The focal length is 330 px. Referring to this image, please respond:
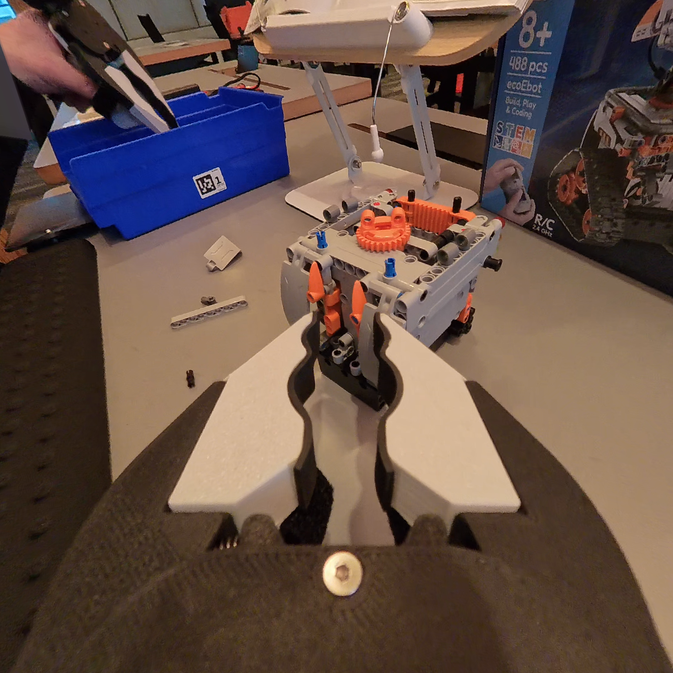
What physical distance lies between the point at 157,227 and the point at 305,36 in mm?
295

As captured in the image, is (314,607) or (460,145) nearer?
(314,607)

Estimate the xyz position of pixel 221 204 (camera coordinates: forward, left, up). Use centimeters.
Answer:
(49.8, 16.8, 19.4)

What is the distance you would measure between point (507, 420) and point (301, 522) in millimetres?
140

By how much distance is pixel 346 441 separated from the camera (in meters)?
0.206

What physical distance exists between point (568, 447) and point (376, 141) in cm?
46.6

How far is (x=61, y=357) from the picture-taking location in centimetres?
27.6

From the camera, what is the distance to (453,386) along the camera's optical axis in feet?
0.296

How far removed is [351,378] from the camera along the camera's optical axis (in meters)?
0.214

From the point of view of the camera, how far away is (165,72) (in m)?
1.616

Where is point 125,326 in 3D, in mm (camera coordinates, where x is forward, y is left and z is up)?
(324, 201, 10)

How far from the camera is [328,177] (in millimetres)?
506

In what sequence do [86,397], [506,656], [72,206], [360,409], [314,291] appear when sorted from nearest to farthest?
1. [506,656]
2. [314,291]
3. [360,409]
4. [86,397]
5. [72,206]

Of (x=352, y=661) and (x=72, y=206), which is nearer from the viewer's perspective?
(x=352, y=661)

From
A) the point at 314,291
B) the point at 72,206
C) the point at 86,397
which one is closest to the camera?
the point at 314,291

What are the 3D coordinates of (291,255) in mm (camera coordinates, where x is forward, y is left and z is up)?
(196, 26, 47)

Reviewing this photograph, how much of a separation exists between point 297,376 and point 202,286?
29.5cm

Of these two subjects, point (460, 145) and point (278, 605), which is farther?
point (460, 145)

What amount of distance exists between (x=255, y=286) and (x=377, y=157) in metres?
0.289

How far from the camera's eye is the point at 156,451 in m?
0.073

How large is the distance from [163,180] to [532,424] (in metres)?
0.491

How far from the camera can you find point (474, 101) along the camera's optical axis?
87.67 inches

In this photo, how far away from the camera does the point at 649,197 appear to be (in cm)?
23.5
